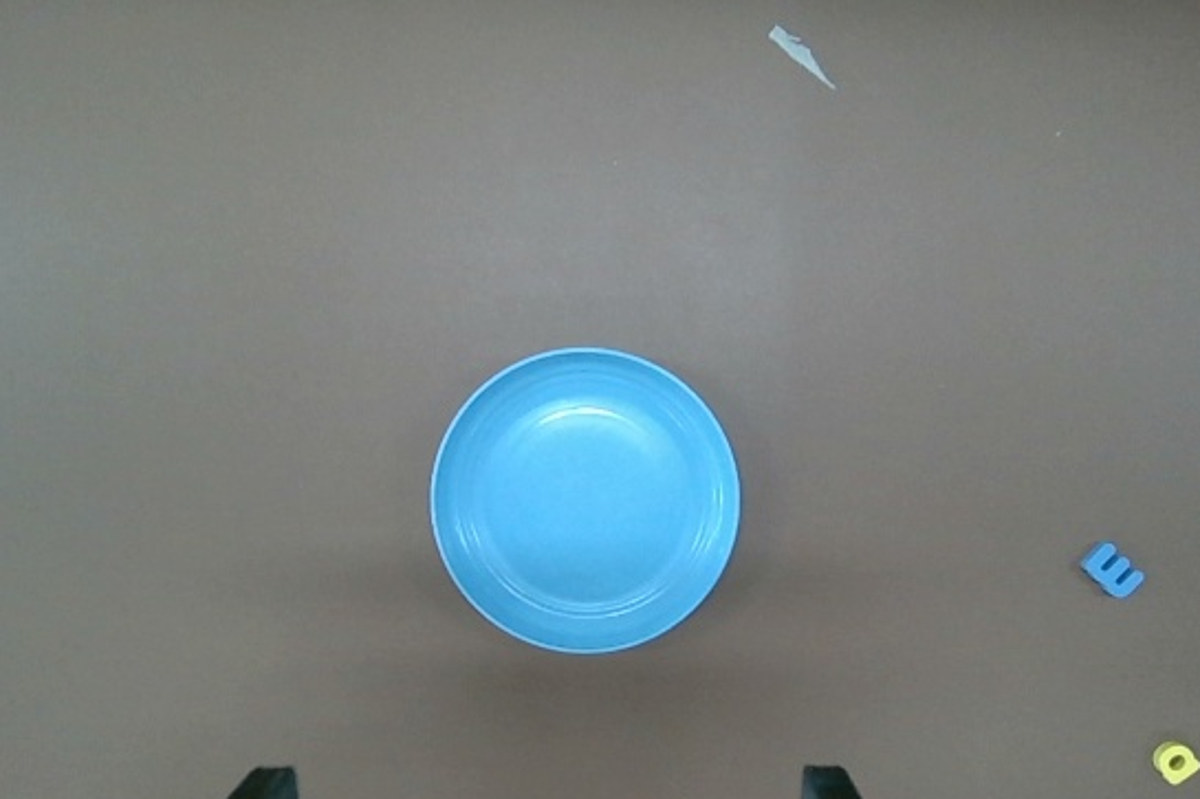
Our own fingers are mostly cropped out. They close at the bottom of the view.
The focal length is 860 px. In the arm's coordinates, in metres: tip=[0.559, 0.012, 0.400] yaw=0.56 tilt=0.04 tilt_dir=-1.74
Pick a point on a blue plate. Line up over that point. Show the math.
Blue plate: pixel (586, 487)
Spot straight below the gripper: (607, 485)
Gap right in the image ~ -0.014 m
Gap up in the image ~ -0.001 m
Image right, in the arm's axes = (cos(yaw), sin(yaw)) = (cos(0.56), sin(0.56)) = (0.847, 0.531)
Image up, in the arm's axes = (-sin(yaw), cos(yaw)) = (-0.531, 0.847)
Move = gap right * image right + gap up * image up = -0.014 * (0.847, 0.531) + (-0.001) * (-0.531, 0.847) = (-0.011, -0.008) m
New position = tip + move = (0.559, 0.012) + (-0.011, -0.008) = (0.548, 0.004) m
Length of the move = sqrt((-0.011)**2 + (-0.008)**2) = 0.014 m
Lined up already (within 0.02 m)? 0.014 < 0.02, so yes
